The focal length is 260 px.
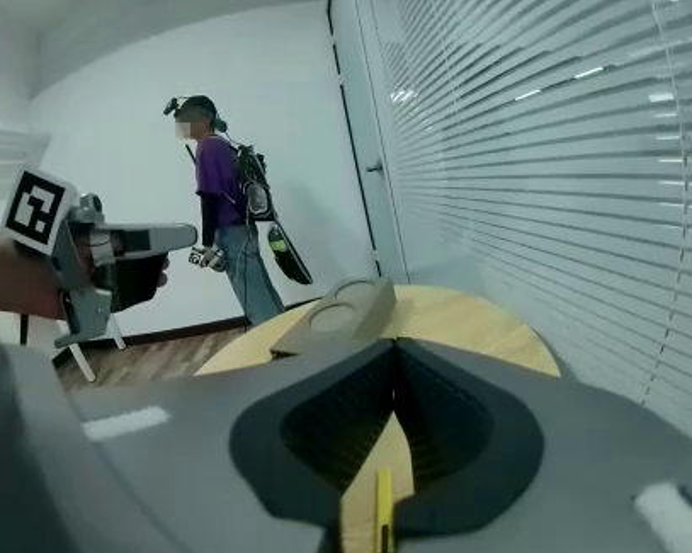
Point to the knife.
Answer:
(381,514)

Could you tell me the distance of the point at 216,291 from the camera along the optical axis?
2.07m

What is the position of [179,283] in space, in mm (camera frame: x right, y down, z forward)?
(-1360, 104, 2022)

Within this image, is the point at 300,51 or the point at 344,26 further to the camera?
the point at 300,51

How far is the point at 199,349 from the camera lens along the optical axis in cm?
197.2

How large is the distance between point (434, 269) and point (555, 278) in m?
0.47

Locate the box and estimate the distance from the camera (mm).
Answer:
(335,320), 426 mm

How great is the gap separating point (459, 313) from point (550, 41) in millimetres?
453

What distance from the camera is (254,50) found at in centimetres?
139.0

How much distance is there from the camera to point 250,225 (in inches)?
48.86

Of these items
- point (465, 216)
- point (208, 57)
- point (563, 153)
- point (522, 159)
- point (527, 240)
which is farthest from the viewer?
point (208, 57)

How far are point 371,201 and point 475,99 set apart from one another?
122.8 centimetres

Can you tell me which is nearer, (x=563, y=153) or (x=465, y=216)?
(x=563, y=153)

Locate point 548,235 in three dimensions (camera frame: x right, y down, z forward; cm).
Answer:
(29.1, -4.7, 29.9)

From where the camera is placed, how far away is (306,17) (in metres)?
1.30

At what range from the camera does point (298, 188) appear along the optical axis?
5.887 ft

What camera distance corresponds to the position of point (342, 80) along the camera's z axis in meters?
1.44

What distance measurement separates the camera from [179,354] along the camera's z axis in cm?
193.6

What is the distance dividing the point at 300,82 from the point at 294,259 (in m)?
1.26
